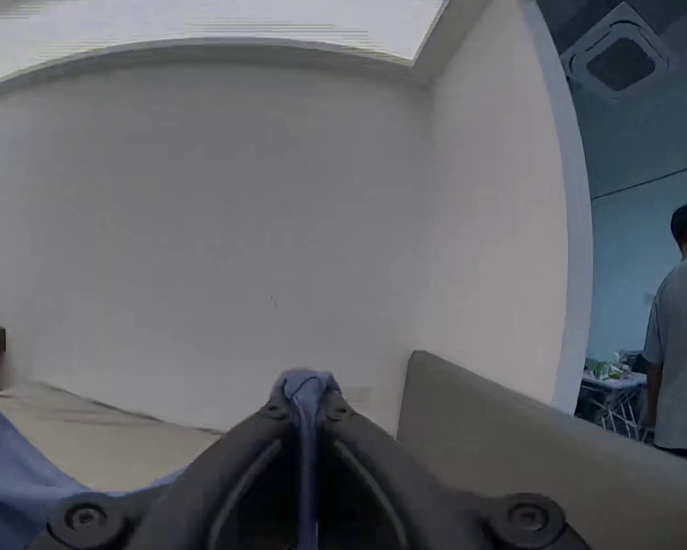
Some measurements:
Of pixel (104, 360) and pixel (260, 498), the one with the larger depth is pixel (104, 360).
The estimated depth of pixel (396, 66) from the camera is 4.4 ft.
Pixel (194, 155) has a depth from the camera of 4.2 ft.
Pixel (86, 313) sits 3.8 ft from the camera.
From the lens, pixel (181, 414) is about 4.0 ft away.
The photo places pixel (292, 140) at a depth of 4.5 ft.
